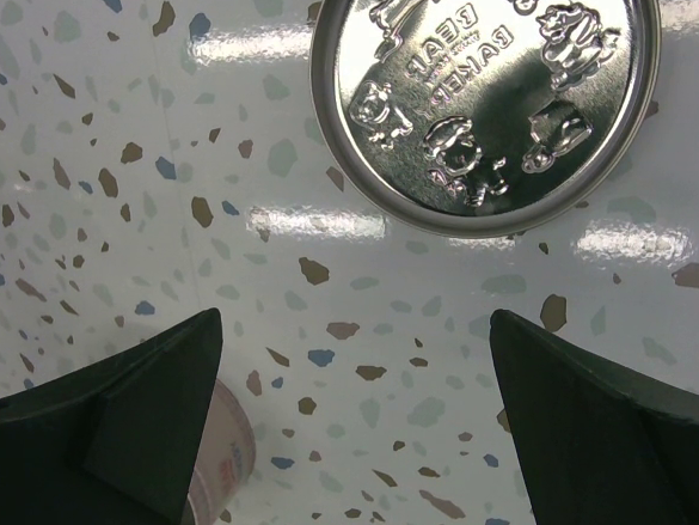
How far would I have to move to get from the lid at <483, 96> to the surface at <394, 422> in a straight line? Use a full sentence.
The distance of the lid at <483, 96> from the surface at <394, 422> is about 192 mm.
How far would I have to move to get from the surface at <212, 30> to the surface at <560, 60> in a straight line? Use a full sentence.
The distance of the surface at <212, 30> from the surface at <560, 60> is about 167 mm.
How far would I have to move to get from the surface at <565, 84> to the surface at <663, 429> in a straight line? Use a full sentence.
The distance of the surface at <565, 84> from the surface at <663, 429> is about 163 mm.
How far would I have to move to get from the surface at <435, 319> to the surface at <384, 468> in a straight line? Use a full sentence.
The distance of the surface at <435, 319> from the surface at <384, 468> is about 117 mm.
I need to know which is nearer the camera, the lid at <483, 96> or the surface at <212, 30>. Use a full sentence.
Of the two, the lid at <483, 96> and the surface at <212, 30>, the one nearest the camera is the lid at <483, 96>.
what is distance of the surface at <560, 60> to the camera
Use a full sentence.
The distance from the camera to the surface at <560, 60> is 185 mm.
